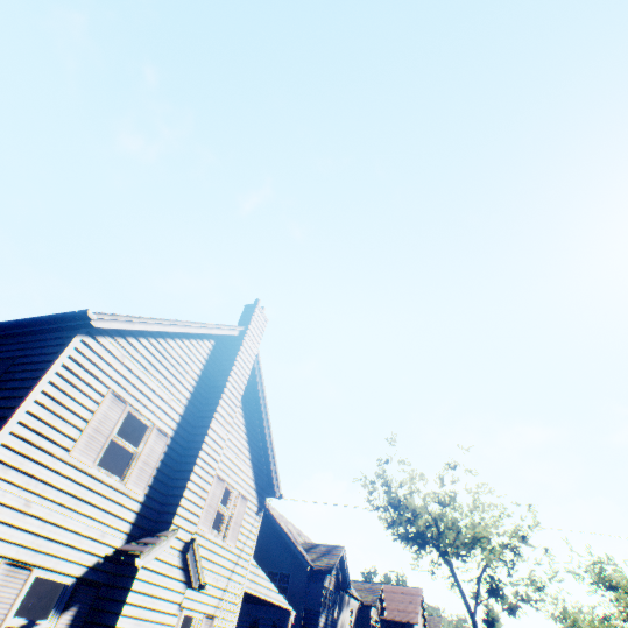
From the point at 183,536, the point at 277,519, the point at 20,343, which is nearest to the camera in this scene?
the point at 20,343

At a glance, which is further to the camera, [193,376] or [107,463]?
[107,463]

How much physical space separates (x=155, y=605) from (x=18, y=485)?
175 inches

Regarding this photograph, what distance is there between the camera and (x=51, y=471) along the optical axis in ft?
25.1

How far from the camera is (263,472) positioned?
49.7ft

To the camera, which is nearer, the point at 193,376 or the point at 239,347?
the point at 193,376

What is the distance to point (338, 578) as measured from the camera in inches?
1105

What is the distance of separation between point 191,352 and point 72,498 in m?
4.93

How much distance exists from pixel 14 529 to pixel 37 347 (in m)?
3.69

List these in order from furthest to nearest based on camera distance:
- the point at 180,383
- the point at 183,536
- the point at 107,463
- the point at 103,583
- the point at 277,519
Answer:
the point at 277,519 > the point at 107,463 > the point at 180,383 > the point at 183,536 > the point at 103,583

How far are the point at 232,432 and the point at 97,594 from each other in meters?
5.90

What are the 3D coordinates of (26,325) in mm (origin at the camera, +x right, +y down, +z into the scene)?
(-6593, 320, 8905)

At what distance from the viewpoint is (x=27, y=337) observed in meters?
9.21

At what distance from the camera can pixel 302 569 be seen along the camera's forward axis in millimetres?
25994

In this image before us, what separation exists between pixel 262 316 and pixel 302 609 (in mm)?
21744

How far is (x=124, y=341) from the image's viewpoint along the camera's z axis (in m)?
9.63

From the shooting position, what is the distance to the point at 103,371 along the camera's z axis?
8980 millimetres

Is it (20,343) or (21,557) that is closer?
(21,557)

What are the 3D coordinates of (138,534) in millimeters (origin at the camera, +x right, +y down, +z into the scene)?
(-4349, 5514, 9291)

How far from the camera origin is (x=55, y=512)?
24.9 ft

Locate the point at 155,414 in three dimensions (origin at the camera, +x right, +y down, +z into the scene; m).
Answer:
(-4.29, 2.78, 10.28)

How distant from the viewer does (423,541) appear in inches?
1254

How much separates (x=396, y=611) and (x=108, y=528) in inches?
2022
